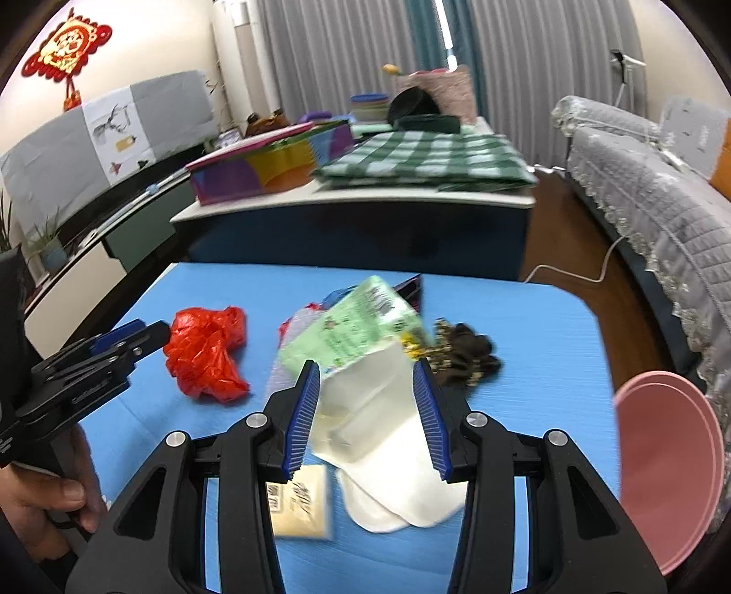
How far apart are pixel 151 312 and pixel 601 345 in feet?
2.044

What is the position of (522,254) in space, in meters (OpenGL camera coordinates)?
(0.176, 0.051, -0.276)

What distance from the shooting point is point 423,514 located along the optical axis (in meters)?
0.134

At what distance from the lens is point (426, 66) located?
138.7cm

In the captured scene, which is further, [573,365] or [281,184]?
[281,184]

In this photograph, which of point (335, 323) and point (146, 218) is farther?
point (146, 218)

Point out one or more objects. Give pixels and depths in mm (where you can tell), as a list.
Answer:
- checked cloth [425,160]
- white folded paper bag [384,439]: 184 mm

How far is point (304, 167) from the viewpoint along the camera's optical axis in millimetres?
370

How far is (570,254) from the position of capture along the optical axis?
805 mm

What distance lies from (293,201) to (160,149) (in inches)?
56.81

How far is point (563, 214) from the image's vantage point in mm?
1037

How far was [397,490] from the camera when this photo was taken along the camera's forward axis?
154 mm

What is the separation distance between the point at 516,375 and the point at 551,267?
2.492ft

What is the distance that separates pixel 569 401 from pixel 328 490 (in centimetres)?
20.0

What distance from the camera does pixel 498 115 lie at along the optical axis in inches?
58.89

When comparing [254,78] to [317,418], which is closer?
[317,418]

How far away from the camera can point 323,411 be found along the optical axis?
0.161 m

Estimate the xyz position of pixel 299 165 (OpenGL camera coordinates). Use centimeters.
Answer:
(-9.4, 19.2, -35.9)
